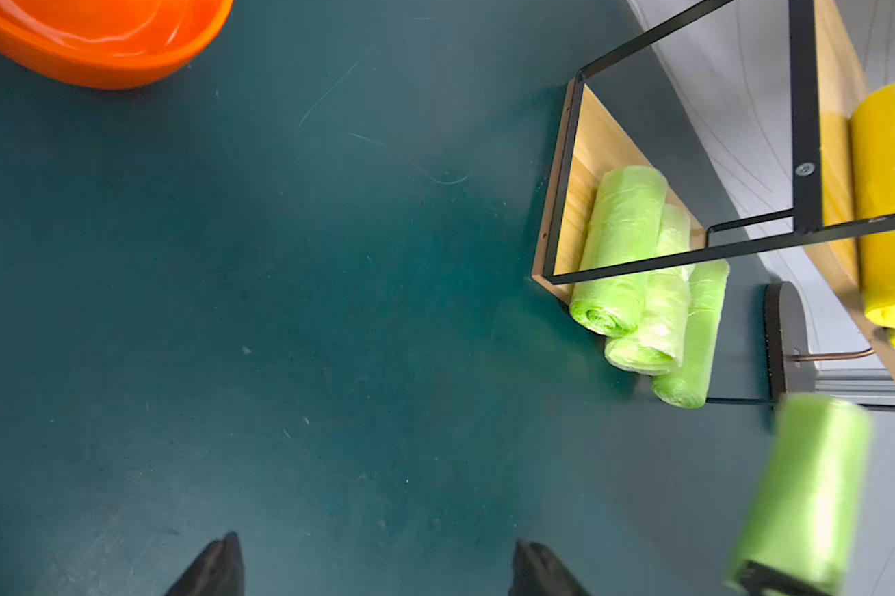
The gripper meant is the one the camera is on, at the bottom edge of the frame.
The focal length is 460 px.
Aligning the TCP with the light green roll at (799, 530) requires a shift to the right.
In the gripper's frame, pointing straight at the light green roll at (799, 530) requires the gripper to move down.
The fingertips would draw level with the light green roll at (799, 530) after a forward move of 5.3 in.
